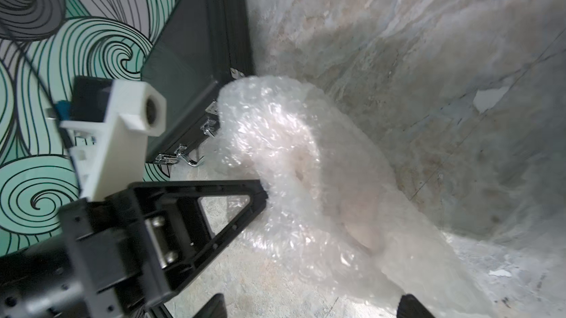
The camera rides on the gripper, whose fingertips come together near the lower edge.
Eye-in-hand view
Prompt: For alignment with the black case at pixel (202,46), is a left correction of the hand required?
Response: Yes.

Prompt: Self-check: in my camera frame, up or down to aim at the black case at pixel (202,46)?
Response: Up.

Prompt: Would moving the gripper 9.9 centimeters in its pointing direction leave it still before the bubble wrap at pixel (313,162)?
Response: No.

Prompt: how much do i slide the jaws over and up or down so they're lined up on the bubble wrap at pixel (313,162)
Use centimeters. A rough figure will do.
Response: 0 centimeters right, 4 centimeters up.

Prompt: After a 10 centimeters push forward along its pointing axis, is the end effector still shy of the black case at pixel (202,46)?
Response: Yes.

